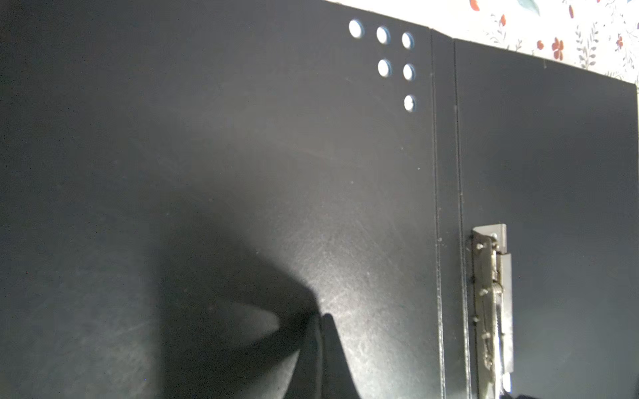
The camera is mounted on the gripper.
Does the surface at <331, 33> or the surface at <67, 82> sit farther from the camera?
The surface at <331, 33>

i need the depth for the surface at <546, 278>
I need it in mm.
158 millimetres

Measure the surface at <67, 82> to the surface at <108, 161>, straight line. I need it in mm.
25 millimetres

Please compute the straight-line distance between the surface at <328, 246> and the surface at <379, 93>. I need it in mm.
74 millimetres

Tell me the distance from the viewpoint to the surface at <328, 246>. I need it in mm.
99 millimetres

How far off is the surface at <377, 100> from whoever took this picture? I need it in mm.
110 millimetres

